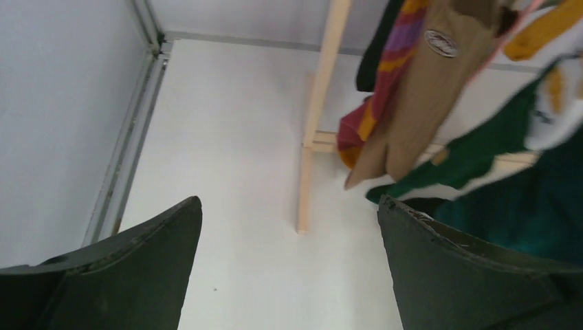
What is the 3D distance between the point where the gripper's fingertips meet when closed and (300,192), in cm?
26.8

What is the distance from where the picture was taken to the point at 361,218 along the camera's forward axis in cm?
42.5

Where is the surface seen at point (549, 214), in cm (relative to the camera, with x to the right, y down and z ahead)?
(14.1, 2.6, 16.1)

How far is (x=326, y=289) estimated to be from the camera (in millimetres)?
380

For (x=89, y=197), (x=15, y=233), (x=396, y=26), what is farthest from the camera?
(x=89, y=197)

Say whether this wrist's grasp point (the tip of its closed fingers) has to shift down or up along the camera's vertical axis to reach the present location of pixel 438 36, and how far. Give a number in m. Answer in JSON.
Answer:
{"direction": "up", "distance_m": 0.111}

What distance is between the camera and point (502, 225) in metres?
0.191

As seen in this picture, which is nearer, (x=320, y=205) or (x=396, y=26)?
(x=396, y=26)

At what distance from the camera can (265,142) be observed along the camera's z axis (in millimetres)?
462

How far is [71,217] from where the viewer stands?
376 mm

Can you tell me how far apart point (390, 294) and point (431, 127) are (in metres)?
0.249

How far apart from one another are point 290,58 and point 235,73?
10.5 centimetres

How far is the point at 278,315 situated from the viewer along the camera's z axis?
1.188 ft

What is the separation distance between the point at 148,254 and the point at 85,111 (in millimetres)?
386

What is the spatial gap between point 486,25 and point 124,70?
486mm

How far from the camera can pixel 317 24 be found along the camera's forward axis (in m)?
0.527

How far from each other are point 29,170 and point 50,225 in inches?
2.93

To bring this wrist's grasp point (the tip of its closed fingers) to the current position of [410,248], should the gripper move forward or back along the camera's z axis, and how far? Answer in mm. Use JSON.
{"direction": "back", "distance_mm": 41}

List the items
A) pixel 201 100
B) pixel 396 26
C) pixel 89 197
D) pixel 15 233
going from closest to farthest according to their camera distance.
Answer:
pixel 396 26, pixel 15 233, pixel 89 197, pixel 201 100

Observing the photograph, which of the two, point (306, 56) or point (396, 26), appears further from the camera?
point (306, 56)

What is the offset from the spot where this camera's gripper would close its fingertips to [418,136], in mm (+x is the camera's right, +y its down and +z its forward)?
(108, -43, 99)

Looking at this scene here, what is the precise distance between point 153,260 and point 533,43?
56.3 centimetres

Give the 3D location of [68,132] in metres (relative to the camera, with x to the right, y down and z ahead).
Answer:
(-0.276, -0.042, 0.360)

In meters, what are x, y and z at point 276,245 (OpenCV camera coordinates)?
(-0.022, 0.106, 0.398)

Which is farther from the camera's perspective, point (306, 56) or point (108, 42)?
point (306, 56)

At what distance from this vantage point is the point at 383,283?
389 mm

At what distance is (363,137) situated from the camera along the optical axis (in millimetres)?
319
